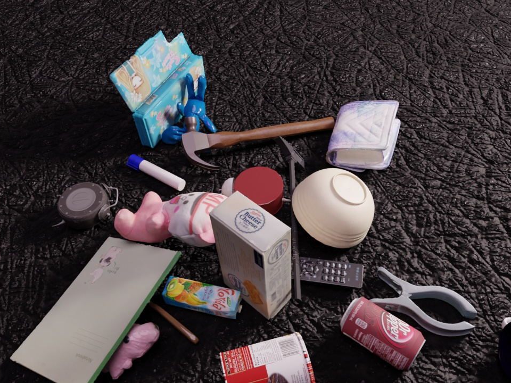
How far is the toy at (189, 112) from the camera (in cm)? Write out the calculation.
Edges: (204, 76), (163, 142)
Actual size parallel to the image plane ≈ 16.5 cm
Size in the image = sqrt((204 - 163)^2 + (142 - 76)^2) = 78 px
Focal length ≈ 490 px
Depth = focal length * actual size / size in the image = 490 * 16.5 / 78 = 103.7 cm
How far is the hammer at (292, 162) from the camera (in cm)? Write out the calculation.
Edges: (280, 136), (300, 300)
Actual size parallel to the image plane ≈ 29.1 cm
Size in the image = sqrt((300 - 280)^2 + (300 - 136)^2) = 165 px
Depth = focal length * actual size / size in the image = 490 * 29.1 / 165 = 86.4 cm
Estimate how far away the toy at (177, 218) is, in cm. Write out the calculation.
Edges: (114, 219), (212, 225)
Actual size parallel to the image plane ≈ 16.7 cm
Size in the image = sqrt((212 - 114)^2 + (225 - 219)^2) = 98 px
Depth = focal length * actual size / size in the image = 490 * 16.7 / 98 = 83.5 cm
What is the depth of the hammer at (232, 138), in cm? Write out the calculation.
Edges: (181, 142), (334, 126)
Actual size parallel to the image plane ≈ 31.6 cm
Size in the image = sqrt((334 - 181)^2 + (142 - 126)^2) = 154 px
Depth = focal length * actual size / size in the image = 490 * 31.6 / 154 = 100.5 cm
